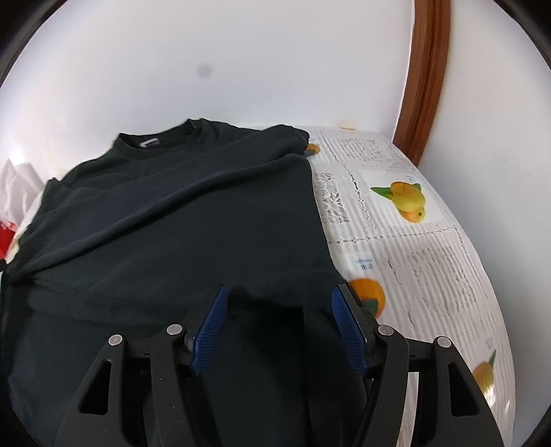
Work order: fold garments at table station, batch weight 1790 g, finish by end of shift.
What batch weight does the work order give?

The work order gives a batch weight of 1790 g.

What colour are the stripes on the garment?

No stripes; it's plain and dark

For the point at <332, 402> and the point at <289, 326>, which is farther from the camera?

the point at <289, 326>

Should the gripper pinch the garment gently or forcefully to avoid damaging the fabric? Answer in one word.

Gently

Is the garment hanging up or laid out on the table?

Laid out on the table

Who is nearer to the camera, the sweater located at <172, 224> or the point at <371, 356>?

the point at <371, 356>

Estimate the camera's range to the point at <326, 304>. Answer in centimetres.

~13.2 cm

